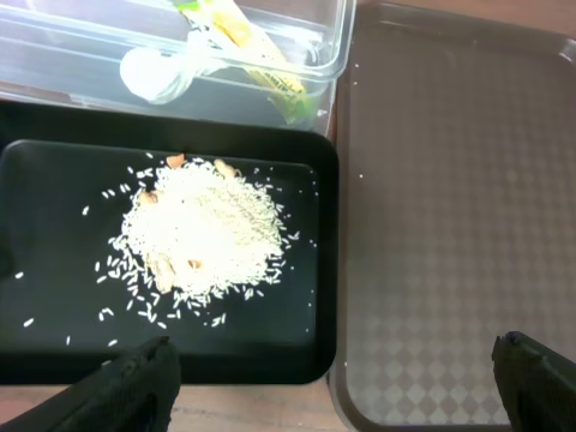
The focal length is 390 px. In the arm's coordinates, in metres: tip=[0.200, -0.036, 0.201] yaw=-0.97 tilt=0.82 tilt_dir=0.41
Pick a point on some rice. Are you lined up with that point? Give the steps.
Rice: at (199, 228)
Where the gripper would land if lowered vertically: (276, 354)
Offset right in the image ≈ -0.063 m
Offset up in the image ≈ 0.092 m
Image right, in the arm's axes = (cos(yaw), sin(yaw)) = (cos(-0.97), sin(-0.97)) = (0.565, -0.825)
Image up, in the arm's axes = (-sin(yaw), cos(yaw)) = (0.825, 0.565)
Move = offset right * image right + offset up * image up = -0.063 * (0.565, -0.825) + 0.092 * (0.825, 0.565) = (0.040, 0.104) m
Goal = tip + move = (0.200, -0.036) + (0.040, 0.104) = (0.240, 0.068) m
Length of the move = sqrt(0.040^2 + 0.104^2) = 0.111 m
Lined up (within 0.02 m)? 0.111 >= 0.02, so no
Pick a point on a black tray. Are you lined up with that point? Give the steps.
Black tray: at (19, 240)
Where the gripper would land if lowered vertically: (276, 354)
Offset right in the image ≈ -0.189 m
Offset up in the image ≈ 0.076 m
Image right, in the arm's axes = (cos(yaw), sin(yaw)) = (cos(-0.97), sin(-0.97)) = (0.565, -0.825)
Image up, in the arm's axes = (-sin(yaw), cos(yaw)) = (0.825, 0.565)
Move = offset right * image right + offset up * image up = -0.189 * (0.565, -0.825) + 0.076 * (0.825, 0.565) = (-0.044, 0.199) m
Goal = tip + move = (0.200, -0.036) + (-0.044, 0.199) = (0.156, 0.163) m
Length of the move = sqrt((-0.044)^2 + 0.199^2) = 0.204 m
Lined up (within 0.02 m)? 0.204 >= 0.02, so no
